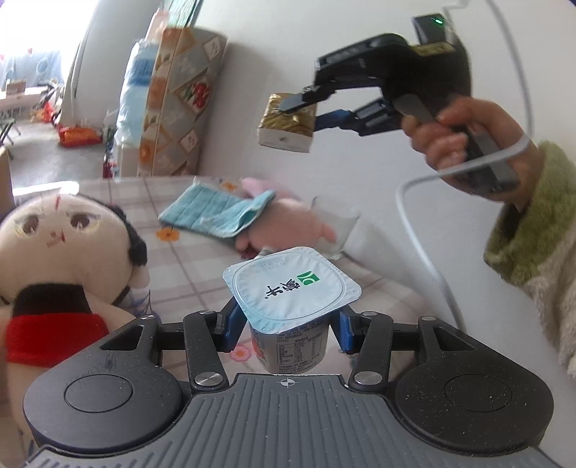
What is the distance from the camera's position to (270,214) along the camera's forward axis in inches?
13.73

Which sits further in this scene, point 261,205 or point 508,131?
point 261,205

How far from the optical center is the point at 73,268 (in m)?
0.140

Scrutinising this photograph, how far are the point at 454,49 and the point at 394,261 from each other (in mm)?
318

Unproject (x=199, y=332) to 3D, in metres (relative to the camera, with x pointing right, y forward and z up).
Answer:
(-0.031, 0.085, -0.033)

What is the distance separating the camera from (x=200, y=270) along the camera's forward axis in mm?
310

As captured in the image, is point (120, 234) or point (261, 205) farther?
point (261, 205)

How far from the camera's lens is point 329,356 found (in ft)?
0.761

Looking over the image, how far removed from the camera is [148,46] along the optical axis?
0.669 meters

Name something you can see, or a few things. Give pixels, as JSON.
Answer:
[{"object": "sleeve", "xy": [533, 248]}, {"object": "white cable", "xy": [425, 259]}]

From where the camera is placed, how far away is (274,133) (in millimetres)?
247

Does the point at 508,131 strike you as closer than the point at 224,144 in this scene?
Yes

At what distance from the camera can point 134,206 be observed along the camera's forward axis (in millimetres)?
381

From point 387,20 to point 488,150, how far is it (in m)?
0.369

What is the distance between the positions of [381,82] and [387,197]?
23.6cm

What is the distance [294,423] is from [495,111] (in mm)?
206

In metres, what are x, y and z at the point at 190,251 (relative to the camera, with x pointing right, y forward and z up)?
(-0.129, 0.338, -0.019)

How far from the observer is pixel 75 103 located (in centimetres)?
155.3
